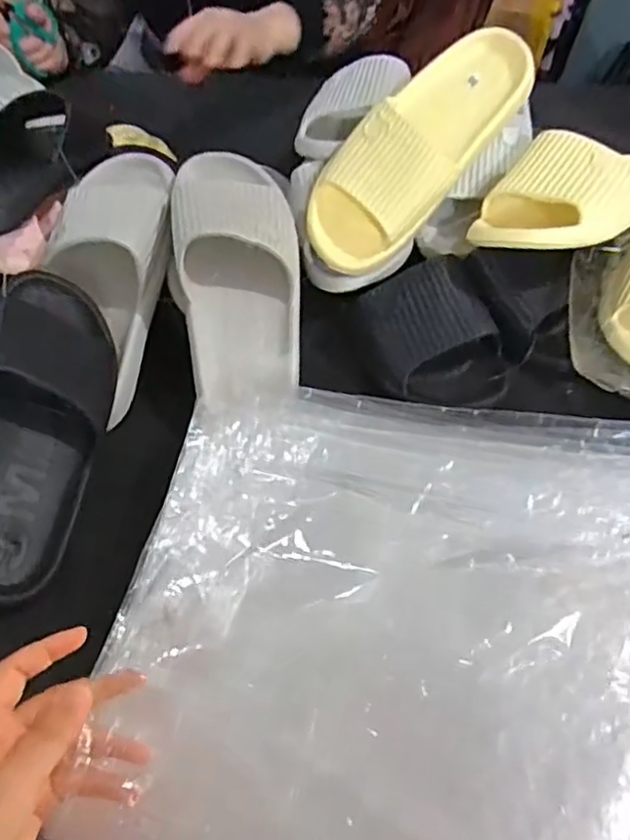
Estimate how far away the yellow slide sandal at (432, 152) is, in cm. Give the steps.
Edge pixels: (514, 33), (322, 265)
True size ≈ 27.4 cm
Size in pixels = √((514 − 322)² + (265 − 33)²) = 301 px
Focal length ≈ 650 px
Distance from the camera = focal length × true size ÷ size in pixels = 650 × 27.4 ÷ 301 = 59.2 cm
